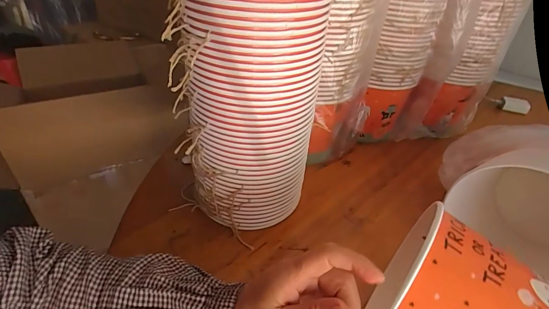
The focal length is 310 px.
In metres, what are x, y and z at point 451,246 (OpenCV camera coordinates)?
(0.138, 0.072, 0.238)

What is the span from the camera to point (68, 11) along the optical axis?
163.4 cm

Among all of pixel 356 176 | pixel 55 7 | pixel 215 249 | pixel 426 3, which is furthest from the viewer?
pixel 55 7

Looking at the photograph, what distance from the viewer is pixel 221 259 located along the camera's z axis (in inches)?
15.54

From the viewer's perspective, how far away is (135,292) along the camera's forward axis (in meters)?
0.274

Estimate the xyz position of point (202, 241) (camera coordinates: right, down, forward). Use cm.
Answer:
(-9.8, 11.8, 41.8)

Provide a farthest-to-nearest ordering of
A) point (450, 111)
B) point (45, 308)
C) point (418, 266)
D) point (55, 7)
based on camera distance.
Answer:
point (55, 7)
point (450, 111)
point (45, 308)
point (418, 266)

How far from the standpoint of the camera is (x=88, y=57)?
1171 mm

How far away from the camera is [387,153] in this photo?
24.41 inches

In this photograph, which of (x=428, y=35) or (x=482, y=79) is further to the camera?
(x=482, y=79)

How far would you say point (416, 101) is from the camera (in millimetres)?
616

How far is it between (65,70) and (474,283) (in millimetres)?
1409

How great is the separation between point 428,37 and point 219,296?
1.607 feet

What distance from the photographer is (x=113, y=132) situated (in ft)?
2.271

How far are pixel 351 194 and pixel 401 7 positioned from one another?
0.987ft

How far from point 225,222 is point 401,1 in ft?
1.384

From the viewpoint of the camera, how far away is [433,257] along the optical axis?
0.231m

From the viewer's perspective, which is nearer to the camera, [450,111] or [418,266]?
[418,266]

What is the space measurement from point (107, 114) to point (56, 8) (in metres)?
1.335

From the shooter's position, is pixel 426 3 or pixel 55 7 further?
pixel 55 7

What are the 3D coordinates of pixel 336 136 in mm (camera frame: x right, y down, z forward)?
(109, -32, 543)

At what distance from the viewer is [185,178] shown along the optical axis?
1.684 feet

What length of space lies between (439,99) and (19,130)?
0.865 meters
